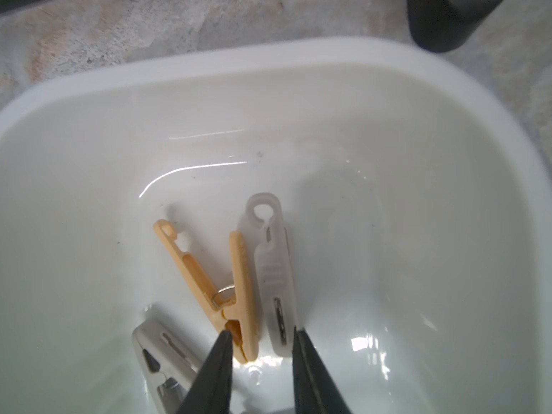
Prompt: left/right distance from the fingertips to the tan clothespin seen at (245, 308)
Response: Left 1.1 cm.

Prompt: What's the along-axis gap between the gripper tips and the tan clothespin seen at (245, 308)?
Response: 1.9 cm.

